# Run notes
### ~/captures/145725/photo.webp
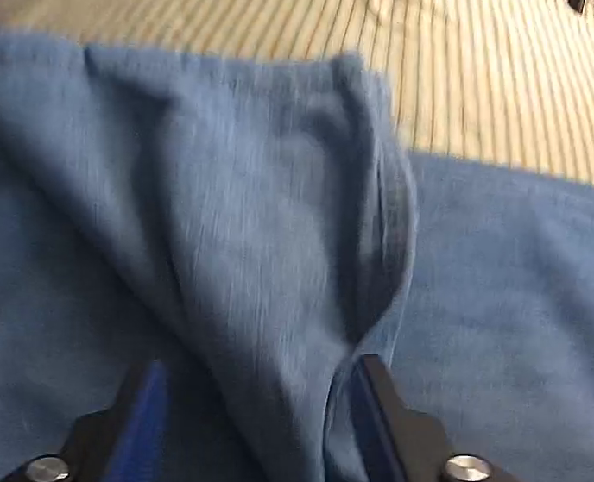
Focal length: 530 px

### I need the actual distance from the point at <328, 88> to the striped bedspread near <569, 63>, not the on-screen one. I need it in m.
0.193 m

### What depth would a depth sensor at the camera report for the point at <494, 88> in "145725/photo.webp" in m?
0.283 m

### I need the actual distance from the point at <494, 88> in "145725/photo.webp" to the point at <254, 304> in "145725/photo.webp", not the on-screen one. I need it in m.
0.202 m

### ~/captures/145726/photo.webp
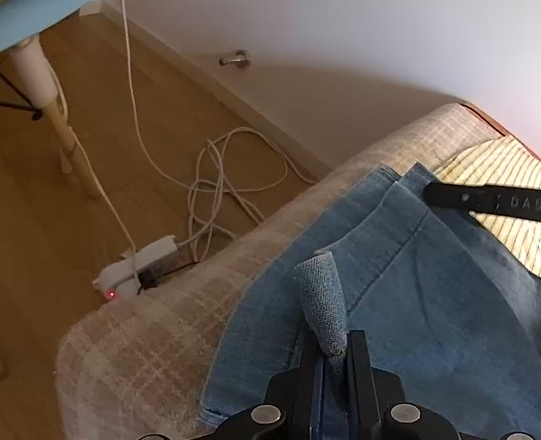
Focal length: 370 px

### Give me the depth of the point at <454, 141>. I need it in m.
0.373 m

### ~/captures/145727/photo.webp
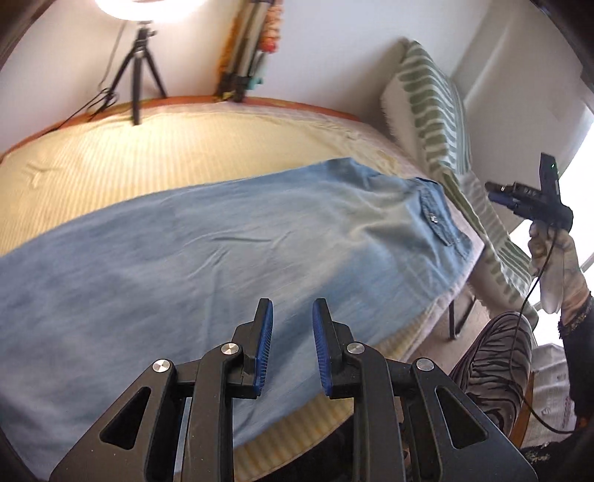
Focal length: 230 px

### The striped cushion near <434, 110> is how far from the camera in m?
0.532 m

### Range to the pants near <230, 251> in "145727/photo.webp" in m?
0.200 m

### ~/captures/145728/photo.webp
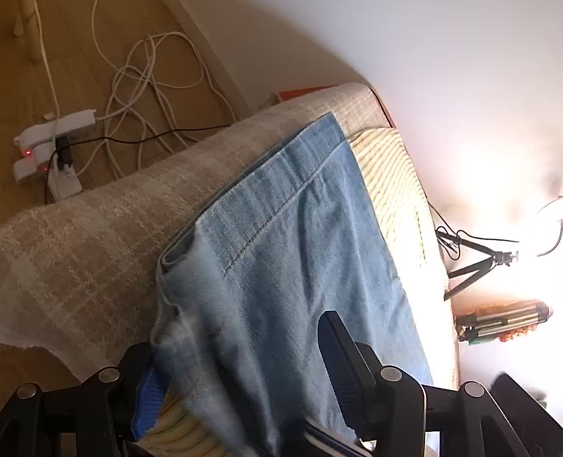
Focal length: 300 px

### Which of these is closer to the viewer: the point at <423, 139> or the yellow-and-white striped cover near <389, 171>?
the yellow-and-white striped cover near <389, 171>

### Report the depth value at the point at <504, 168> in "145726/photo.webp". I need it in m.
0.379 m

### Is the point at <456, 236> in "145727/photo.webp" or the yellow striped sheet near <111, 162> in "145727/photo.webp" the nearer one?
the yellow striped sheet near <111, 162> in "145727/photo.webp"

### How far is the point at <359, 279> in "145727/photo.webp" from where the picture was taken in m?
0.220 m

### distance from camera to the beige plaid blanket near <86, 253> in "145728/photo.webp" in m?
0.096 m

